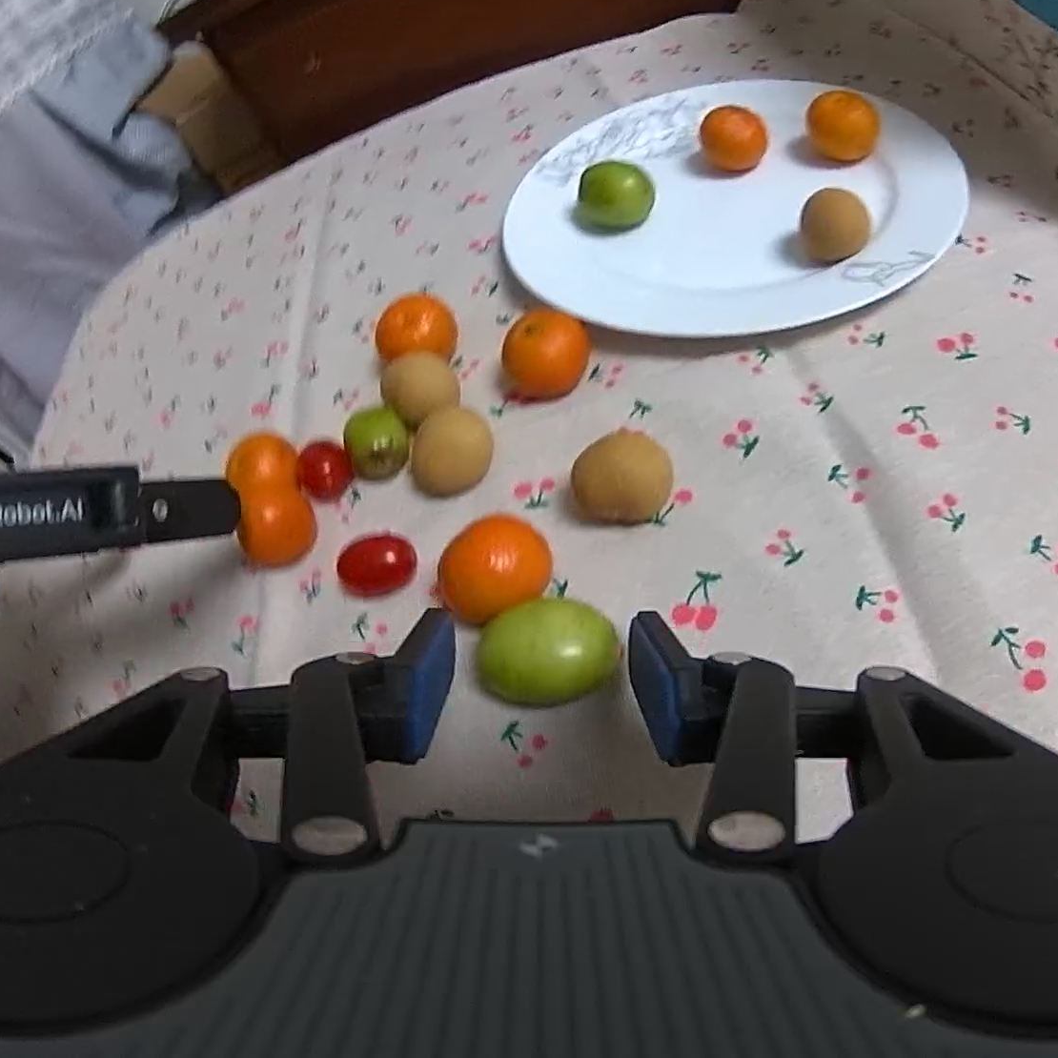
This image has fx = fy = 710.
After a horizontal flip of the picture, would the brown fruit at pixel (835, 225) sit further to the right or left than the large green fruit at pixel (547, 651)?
Left
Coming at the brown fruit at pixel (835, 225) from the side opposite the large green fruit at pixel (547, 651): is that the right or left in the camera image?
Right
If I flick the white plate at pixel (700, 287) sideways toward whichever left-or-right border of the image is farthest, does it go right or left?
Left
